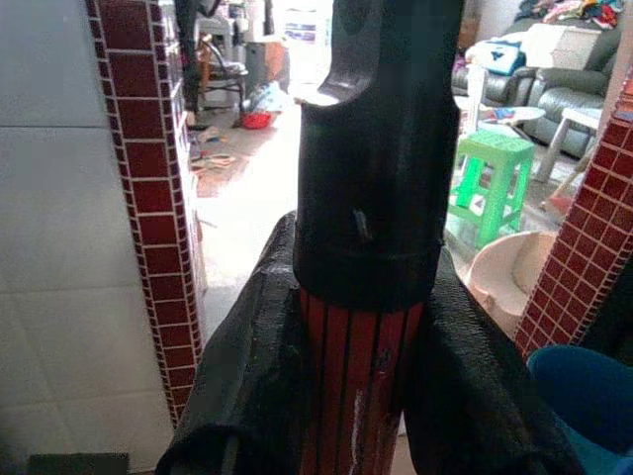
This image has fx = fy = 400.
Query: From the camera, how far is the point at (18,290) (m)?
Result: 0.585 m.
Query: distance camera the point at (341,185)
(in m)
Result: 0.056 m.
Query: Which lies at the greater depth: the point at (591,163) or the point at (104,333)?
Result: The point at (591,163).
Query: camera to the point at (167,350) longer than camera to the point at (116,234)? Return a boolean.
Result: True
Query: Distance of the point at (88,379) from the lens (m)?
Result: 0.700 m.
